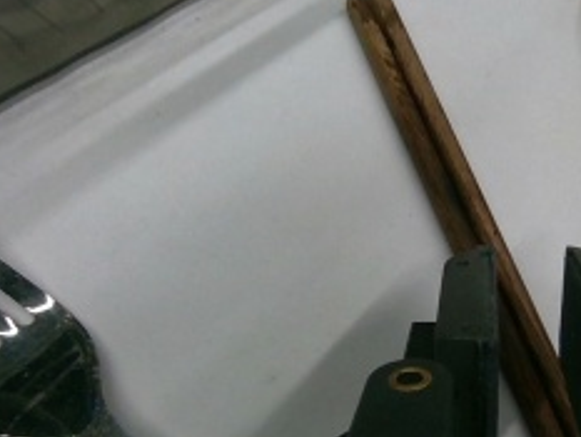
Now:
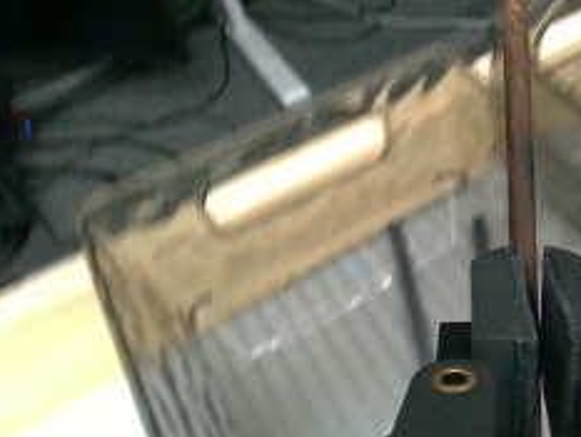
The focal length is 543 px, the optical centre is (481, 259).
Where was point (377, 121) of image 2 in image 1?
out of view
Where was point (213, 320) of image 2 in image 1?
out of view
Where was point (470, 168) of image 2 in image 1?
out of view
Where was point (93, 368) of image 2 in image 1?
out of view
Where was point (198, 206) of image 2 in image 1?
out of view
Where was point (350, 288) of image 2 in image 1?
out of view
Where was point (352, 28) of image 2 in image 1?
out of view
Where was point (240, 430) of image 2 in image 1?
out of view
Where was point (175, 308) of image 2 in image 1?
out of view
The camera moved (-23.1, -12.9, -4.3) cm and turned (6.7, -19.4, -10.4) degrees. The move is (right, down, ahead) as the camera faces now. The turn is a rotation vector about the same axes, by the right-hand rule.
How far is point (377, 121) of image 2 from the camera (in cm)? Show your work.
Match in image 1: out of view, so can't triangulate
Depth ≈ 23.5 cm
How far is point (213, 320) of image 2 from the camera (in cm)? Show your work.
Match in image 1: out of view, so can't triangulate
Depth ≈ 24.5 cm
